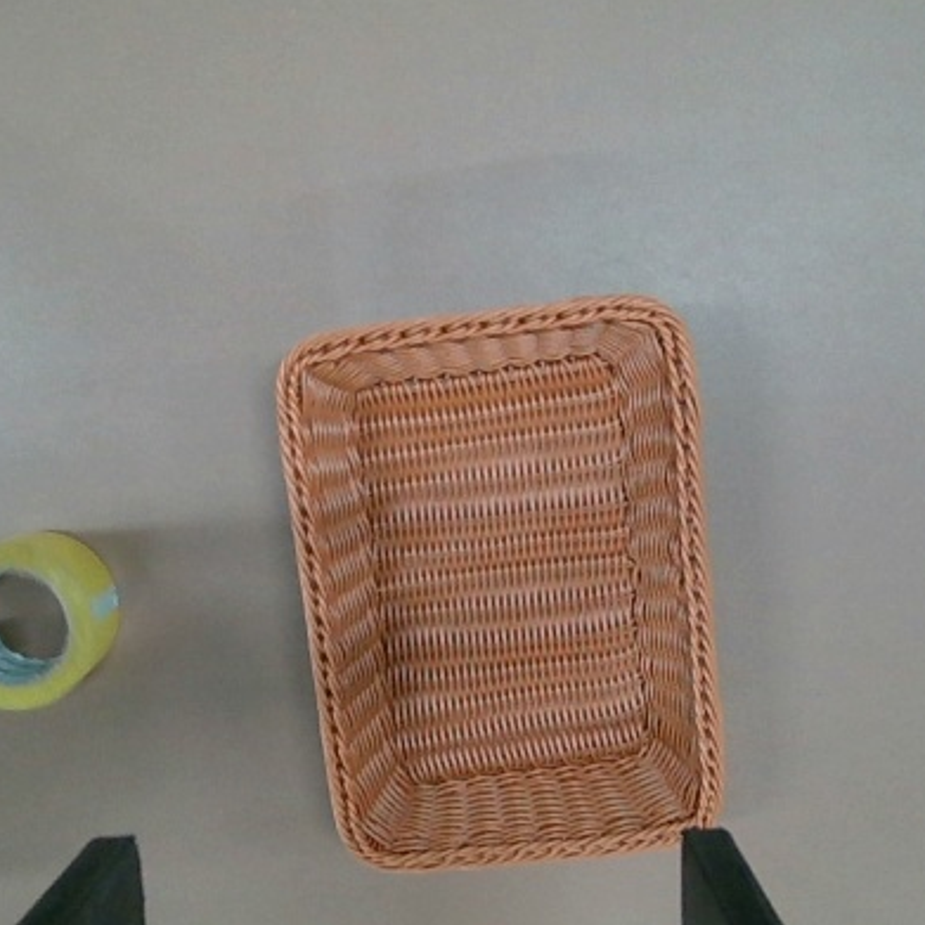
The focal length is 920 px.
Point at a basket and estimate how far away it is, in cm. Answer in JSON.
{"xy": [313, 585], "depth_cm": 55.4}
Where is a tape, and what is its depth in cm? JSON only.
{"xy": [24, 625], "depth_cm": 62.7}
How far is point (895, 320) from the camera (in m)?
0.57
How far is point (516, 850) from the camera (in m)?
0.57
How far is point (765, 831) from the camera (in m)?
0.62
